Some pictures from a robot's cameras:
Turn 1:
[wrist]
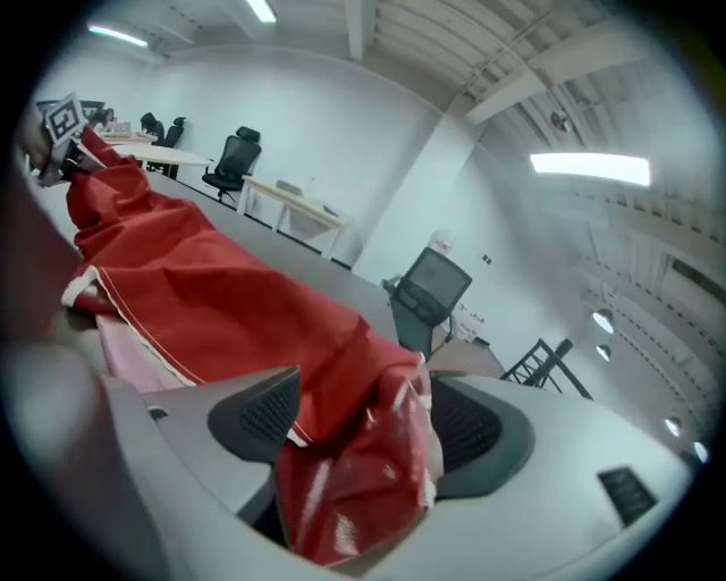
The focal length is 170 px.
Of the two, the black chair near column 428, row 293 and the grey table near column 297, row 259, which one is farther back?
The black chair lies farther out.
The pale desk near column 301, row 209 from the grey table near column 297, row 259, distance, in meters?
Straight line: 1.07m.
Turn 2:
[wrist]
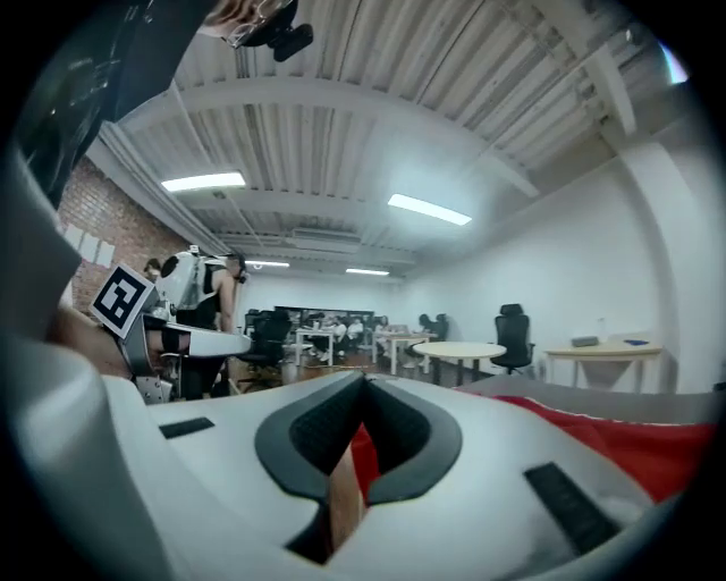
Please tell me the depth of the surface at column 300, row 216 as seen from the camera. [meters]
Somewhere near 3.15m.
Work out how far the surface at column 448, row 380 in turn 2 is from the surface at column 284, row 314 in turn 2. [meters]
approx 2.97m
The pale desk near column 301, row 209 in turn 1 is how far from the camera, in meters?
It's roughly 1.31m from the lens.
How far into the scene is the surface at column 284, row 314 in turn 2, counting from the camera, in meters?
Roughly 2.75m from the viewpoint.
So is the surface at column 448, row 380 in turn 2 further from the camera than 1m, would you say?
Yes.
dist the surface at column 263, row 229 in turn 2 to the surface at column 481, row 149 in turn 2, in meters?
It comes to 4.26m.
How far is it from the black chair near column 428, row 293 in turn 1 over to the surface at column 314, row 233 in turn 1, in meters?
roughly 1.75m
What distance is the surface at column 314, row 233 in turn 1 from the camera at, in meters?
I'd estimate 2.29m.
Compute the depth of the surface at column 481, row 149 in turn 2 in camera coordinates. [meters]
Estimated at 1.24m.
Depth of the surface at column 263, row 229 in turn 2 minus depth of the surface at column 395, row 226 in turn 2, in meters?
About 0.67m further away.
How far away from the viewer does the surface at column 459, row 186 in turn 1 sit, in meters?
The camera is 1.95m from the surface at column 459, row 186 in turn 1.
